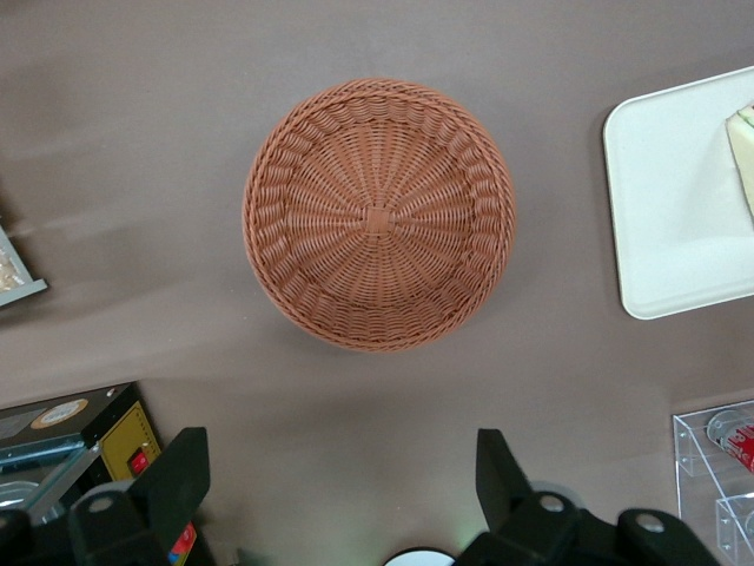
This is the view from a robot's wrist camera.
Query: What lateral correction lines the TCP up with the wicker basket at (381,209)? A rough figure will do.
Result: Right by 15 mm.
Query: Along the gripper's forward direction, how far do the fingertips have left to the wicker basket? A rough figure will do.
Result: Roughly 382 mm.
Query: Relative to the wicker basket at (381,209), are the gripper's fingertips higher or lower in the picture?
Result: Lower.
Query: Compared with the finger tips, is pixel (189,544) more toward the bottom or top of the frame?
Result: Bottom.
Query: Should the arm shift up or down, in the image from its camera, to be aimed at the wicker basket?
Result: Up.
